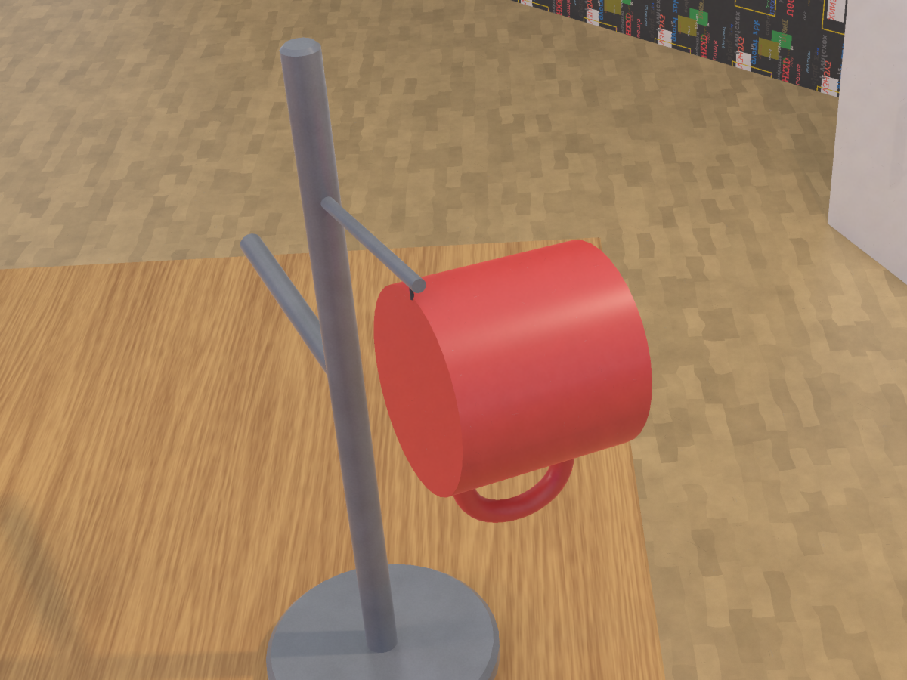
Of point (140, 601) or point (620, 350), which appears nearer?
point (620, 350)

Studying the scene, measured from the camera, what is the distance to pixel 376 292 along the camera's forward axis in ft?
3.526

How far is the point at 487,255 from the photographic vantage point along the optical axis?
1.108 metres

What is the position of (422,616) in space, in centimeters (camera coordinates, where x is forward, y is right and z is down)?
(76.5, -1.7, 15.1)

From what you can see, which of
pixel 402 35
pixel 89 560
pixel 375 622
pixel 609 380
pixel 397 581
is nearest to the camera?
pixel 609 380

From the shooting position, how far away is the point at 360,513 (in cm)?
69.0

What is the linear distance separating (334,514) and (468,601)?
0.127 meters

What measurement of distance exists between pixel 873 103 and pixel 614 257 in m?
0.513

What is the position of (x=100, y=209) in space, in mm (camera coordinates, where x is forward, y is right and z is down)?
(2817, -710, -262)

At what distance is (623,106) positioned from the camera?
3046 mm

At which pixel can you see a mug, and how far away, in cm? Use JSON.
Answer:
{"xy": [512, 372], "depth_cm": 51.9}

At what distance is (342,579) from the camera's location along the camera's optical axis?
0.794 metres

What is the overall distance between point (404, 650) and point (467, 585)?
0.060m

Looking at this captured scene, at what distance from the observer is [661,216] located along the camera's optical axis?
8.647 feet

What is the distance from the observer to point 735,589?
181.3cm

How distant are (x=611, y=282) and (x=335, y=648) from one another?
1.004 feet

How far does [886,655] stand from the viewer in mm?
1703

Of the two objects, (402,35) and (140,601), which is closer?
(140,601)
